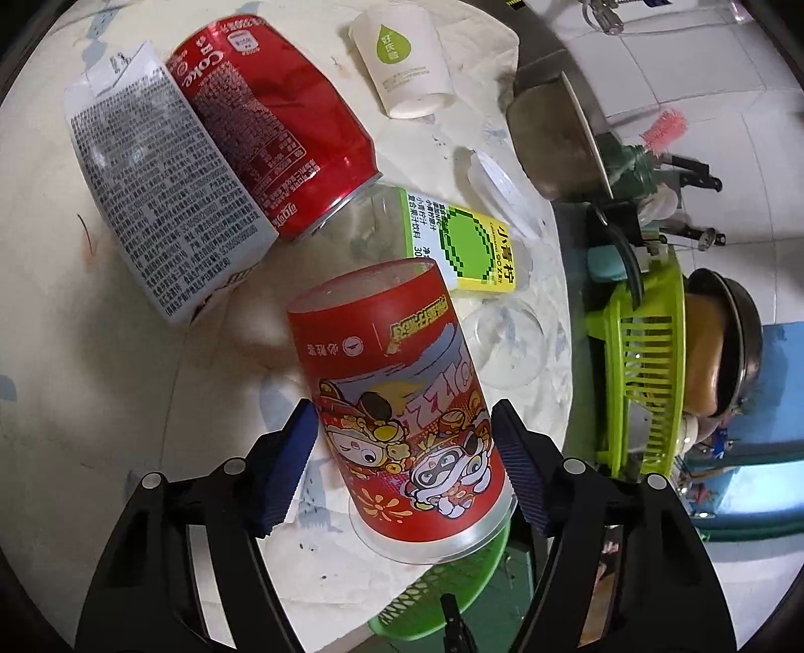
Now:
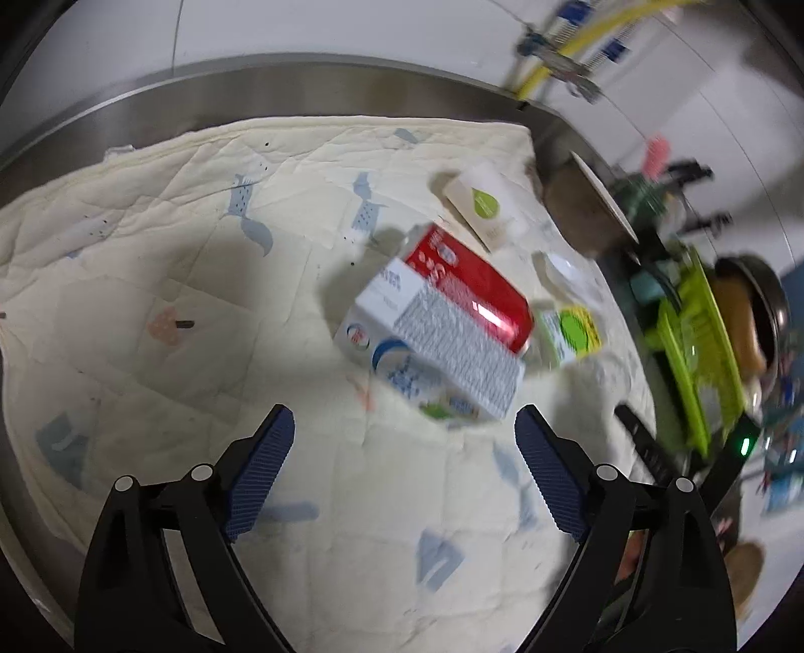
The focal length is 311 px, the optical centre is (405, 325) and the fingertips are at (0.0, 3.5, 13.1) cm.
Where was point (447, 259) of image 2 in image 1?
[237, 46]
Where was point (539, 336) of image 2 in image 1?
[397, 224]
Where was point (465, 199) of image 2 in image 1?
[368, 36]
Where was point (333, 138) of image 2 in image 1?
out of view
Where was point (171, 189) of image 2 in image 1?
out of view
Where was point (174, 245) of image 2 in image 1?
out of view
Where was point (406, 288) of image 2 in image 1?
[128, 75]
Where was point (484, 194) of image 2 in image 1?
[396, 34]
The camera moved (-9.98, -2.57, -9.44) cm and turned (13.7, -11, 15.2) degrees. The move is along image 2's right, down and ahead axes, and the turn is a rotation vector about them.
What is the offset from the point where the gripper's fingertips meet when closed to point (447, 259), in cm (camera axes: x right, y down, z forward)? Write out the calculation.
Match in image 1: (237, 46)
Lens distortion: too large to triangulate
Depth by eye ≈ 19.7 cm
Right of the camera = (x - centre x) * depth / focal length = (447 - 405) * 19.7 / 311 = 2.7 cm
Down from the camera = (y - centre y) * depth / focal length = (259 - 325) * 19.7 / 311 = -4.2 cm
From the fingertips = (right, down, depth) - fingertips = (2.7, -4.2, 19.7) - (0.0, 3.5, 13.1) = (2.7, -7.7, 6.6) cm
Between the fingers? no
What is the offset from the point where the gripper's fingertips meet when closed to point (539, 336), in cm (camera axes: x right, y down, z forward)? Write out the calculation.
Match in image 1: (397, 224)
Lens distortion: too large to triangulate
Depth by eye ≈ 24.1 cm
Right of the camera ≈ 11.2 cm
Down from the camera ≈ 1.0 cm
From the fingertips = (right, down, depth) - fingertips = (11.2, 1.0, 24.1) - (0.0, 3.5, 13.1) = (11.2, -2.5, 11.0) cm
Between the fingers? no
